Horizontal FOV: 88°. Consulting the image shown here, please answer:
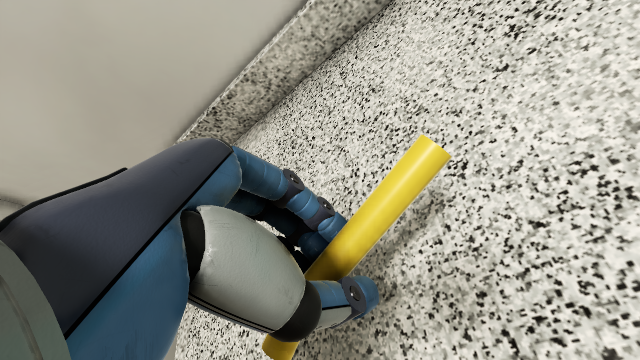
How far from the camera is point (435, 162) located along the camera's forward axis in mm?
134

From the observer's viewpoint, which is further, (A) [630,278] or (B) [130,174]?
(A) [630,278]

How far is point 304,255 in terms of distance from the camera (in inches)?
6.63

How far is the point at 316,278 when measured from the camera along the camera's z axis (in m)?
0.150

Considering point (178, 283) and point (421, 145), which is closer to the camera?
point (178, 283)

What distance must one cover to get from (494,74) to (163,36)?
0.321 m

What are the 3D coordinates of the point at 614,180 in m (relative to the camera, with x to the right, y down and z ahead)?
(0.139, 0.000, 0.156)

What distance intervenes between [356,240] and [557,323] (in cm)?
10.1

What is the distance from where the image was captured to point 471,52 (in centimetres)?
24.1

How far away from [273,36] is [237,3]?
4.9 centimetres

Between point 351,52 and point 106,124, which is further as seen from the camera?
point 106,124

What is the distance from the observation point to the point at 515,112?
20.2 cm

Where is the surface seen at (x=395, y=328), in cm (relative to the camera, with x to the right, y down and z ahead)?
(4.7, 9.2, 20.4)

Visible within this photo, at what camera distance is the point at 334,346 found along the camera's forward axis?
0.230 meters

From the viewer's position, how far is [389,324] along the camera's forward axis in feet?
0.681

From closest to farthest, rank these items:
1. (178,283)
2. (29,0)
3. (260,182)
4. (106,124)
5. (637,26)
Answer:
1. (178,283)
2. (260,182)
3. (637,26)
4. (29,0)
5. (106,124)

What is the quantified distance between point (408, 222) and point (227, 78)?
0.288m

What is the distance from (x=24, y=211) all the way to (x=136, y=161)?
492 mm

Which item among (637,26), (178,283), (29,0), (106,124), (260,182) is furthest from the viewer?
(106,124)

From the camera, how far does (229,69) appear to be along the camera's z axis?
38.9 cm

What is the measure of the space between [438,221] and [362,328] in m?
0.087

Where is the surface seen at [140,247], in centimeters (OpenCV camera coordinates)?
(-3.4, 1.3, 6.2)

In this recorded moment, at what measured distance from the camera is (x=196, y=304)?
0.262 feet
